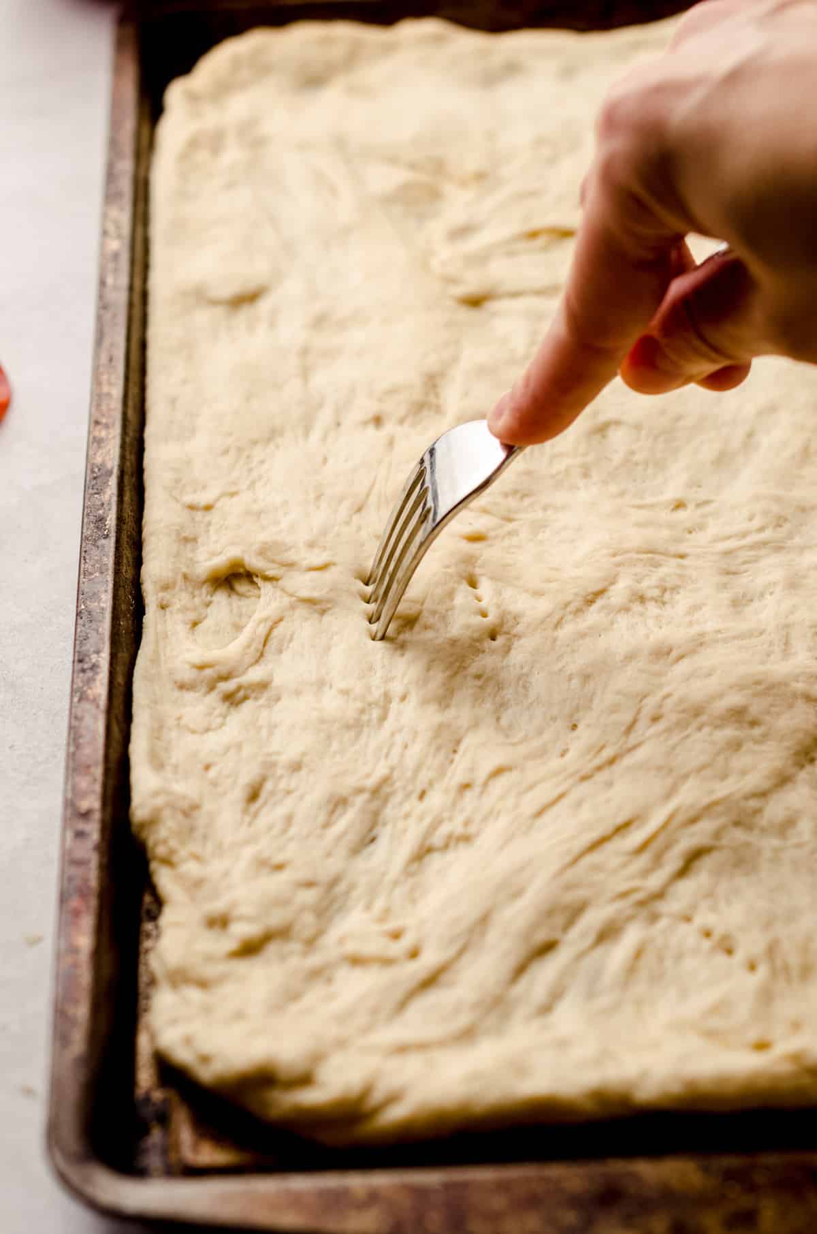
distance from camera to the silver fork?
36.4 cm.
